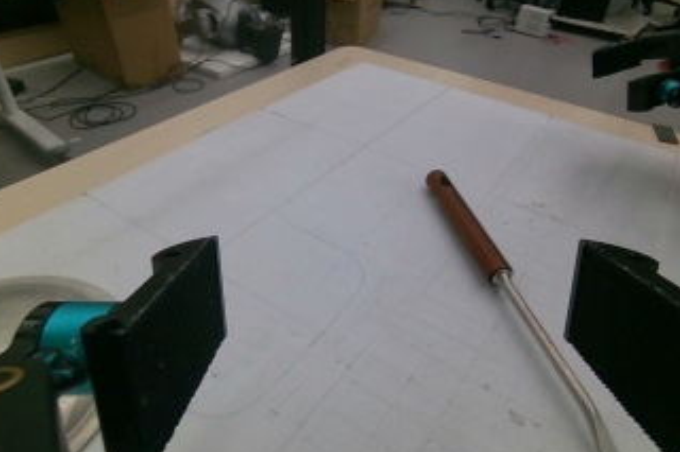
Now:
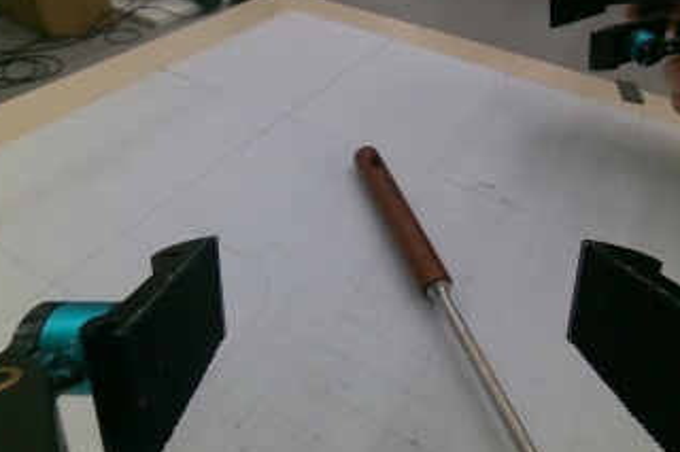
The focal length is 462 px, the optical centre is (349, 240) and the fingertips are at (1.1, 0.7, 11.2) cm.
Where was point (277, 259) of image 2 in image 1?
[368, 253]
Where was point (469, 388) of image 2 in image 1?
[529, 352]
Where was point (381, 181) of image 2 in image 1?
[450, 196]
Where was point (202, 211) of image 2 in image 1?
[306, 215]
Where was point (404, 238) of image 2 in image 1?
[472, 239]
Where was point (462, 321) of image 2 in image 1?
[522, 300]
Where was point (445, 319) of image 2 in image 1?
[507, 299]
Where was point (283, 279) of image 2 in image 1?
[375, 266]
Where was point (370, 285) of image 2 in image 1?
[445, 274]
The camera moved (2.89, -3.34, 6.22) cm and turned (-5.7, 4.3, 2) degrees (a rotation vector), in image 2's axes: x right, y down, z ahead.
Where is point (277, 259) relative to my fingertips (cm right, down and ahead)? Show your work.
Match in image 1: (368, 253)
Lens distortion: small
Corrected for the turn = (368, 253) rotated by (5.7, -4.3, -2) degrees = (333, 207)
Disparity in x = 333 − 277 = 56 px
Pixels from centre = 333 − 349 = -16 px
Depth = (focal length × move right − pixels from centre × move ahead) / disparity = (462 × 2.89 − (-16) × 6.22) / 56 = (1335.18 − (-99.52)) / 56 = 1434.7 / 56 = 25.6 cm
Right of the camera = (x − centre x) × depth / focal length = (277 − 349) × 25.6 / 462 = -4.0 cm
Down from the camera = (y − centre y) × depth / focal length = (259 − 240) × 25.6 / 462 = 1.1 cm
Offset = (right, down, depth) − fingertips = (-4.0, 1.1, 25.6) − (1.1, 0.7, 11.2) = (-5.1, 0.4, 14.4) cm
Would the fingertips close on that exact spot? no
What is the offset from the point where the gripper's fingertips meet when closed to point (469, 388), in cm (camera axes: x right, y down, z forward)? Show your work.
Match in image 1: (529, 352)
Lens distortion: small
Corrected for the turn = (529, 352) rotated by (5.7, -4.3, -2) degrees = (490, 297)
Disparity in y = 297 − 388 = -91 px
Pixels from centre = 297 − 240 = 57 px
Depth = (focal length × move down − pixels from centre × move ahead) / disparity = (462 × (-3.34) − 57 × 6.22) / (-91) = (-1543.08 − 354.54) / (-91) = -1897.62 / (-91) = 20.9 cm
Right of the camera = (x − centre x) × depth / focal length = (469 − 349) × 20.9 / 462 = 5.4 cm
Down from the camera = (y − centre y) × depth / focal length = (388 − 240) × 20.9 / 462 = 6.7 cm
Offset = (right, down, depth) − fingertips = (5.4, 6.7, 20.9) − (1.1, 0.7, 11.2) = (4.3, 6.0, 9.7) cm
Would the fingertips close on that exact spot? no
